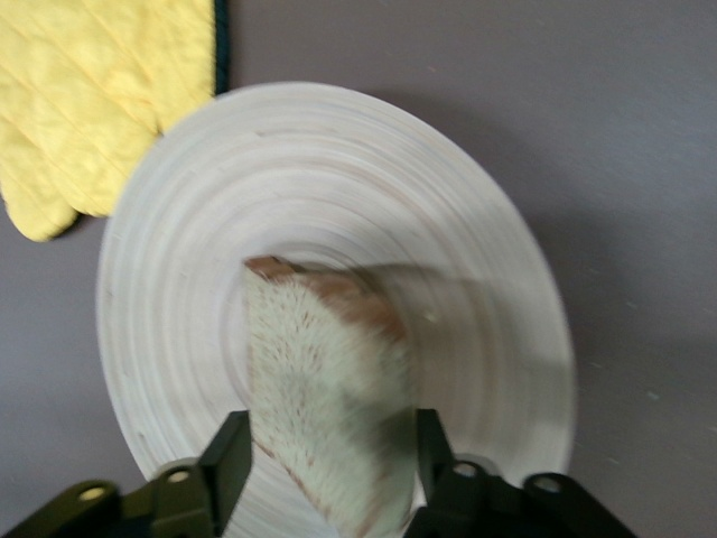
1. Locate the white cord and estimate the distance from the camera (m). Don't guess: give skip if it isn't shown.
skip
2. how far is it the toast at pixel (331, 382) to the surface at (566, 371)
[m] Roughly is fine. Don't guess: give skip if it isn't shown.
About 0.11 m
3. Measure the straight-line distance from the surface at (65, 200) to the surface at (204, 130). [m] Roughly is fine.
About 0.18 m
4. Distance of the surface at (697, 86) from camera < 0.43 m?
Yes
